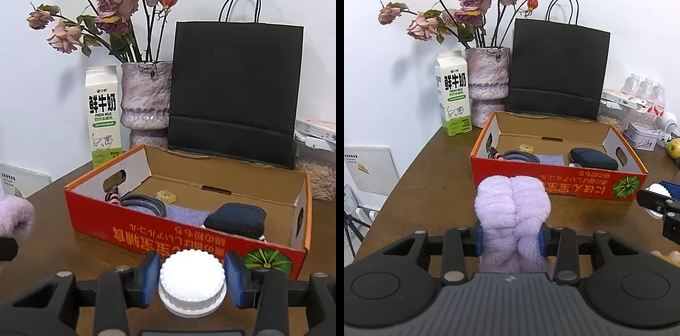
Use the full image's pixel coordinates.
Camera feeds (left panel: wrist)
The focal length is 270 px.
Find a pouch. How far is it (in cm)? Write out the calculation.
Location: (236, 219)
Endpoints: (211, 213), (265, 224)
Size in pixels = sqrt((265 - 211)**2 + (224 - 213)**2) = 55 px
Real size ~ 6.9 cm
Depth = focal length * real size / size in pixels = 270 * 6.9 / 55 = 33.9 cm
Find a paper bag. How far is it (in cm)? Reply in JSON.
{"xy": [233, 92], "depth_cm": 47.3}
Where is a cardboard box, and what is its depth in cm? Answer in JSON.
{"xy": [215, 176], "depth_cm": 51.1}
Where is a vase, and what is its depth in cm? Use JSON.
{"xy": [145, 103], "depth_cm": 53.1}
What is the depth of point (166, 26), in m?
0.558
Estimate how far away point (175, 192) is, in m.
0.506
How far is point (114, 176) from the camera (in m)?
0.459
